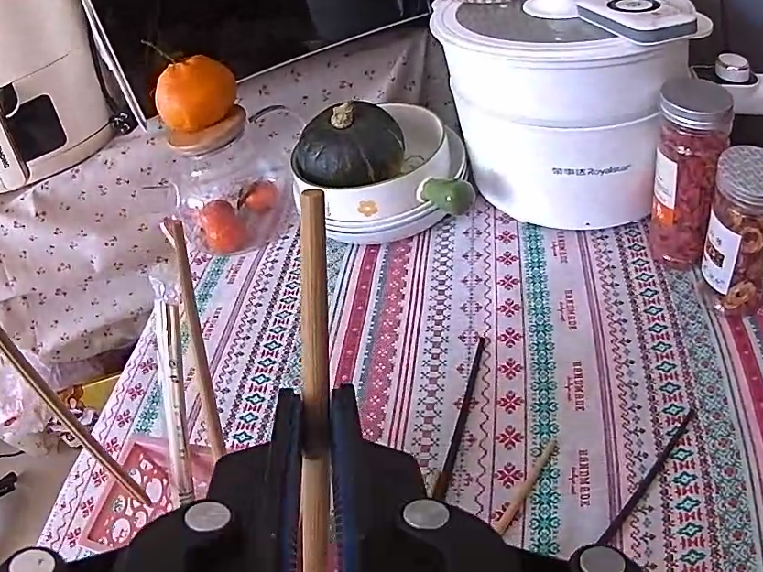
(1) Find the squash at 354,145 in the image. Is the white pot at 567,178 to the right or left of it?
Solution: right
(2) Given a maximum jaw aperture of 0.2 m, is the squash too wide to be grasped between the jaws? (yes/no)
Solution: no
